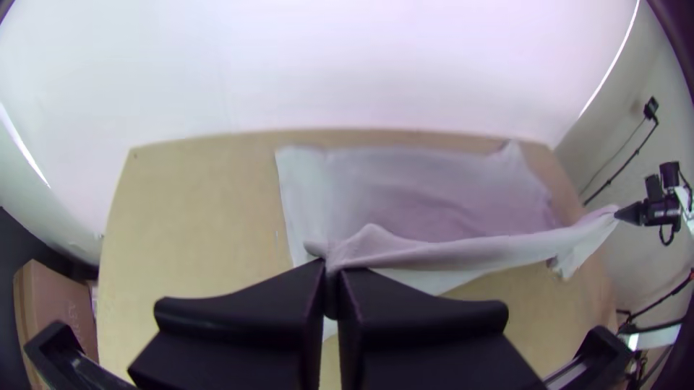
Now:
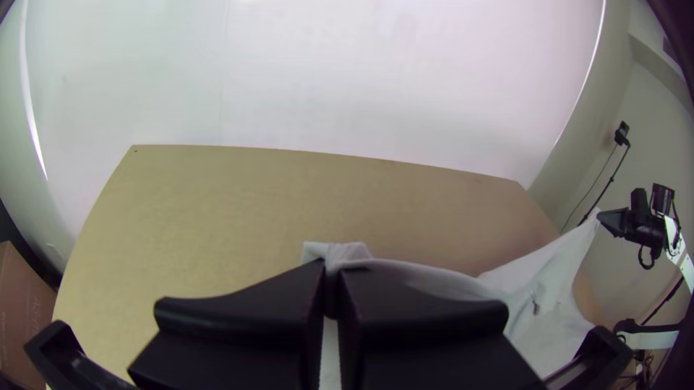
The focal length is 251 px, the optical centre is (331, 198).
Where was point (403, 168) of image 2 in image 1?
[429, 139]
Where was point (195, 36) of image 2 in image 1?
[170, 23]
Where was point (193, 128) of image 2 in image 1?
[191, 121]
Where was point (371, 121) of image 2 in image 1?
[394, 90]
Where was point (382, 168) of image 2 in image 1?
[407, 141]
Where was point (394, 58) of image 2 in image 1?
[420, 19]
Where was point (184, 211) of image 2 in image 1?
[198, 228]
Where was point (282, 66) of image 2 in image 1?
[284, 40]
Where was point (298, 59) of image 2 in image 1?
[302, 29]
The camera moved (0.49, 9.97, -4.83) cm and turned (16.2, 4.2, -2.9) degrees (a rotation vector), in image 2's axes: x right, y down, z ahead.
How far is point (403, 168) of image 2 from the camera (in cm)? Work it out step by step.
In image 1: (429, 139)
Lens distortion: too large to triangulate
Depth by eye ≈ 57.7 cm
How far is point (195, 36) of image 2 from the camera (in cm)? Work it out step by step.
In image 1: (170, 23)
Lens distortion: too large to triangulate
Depth by eye ≈ 32.2 cm
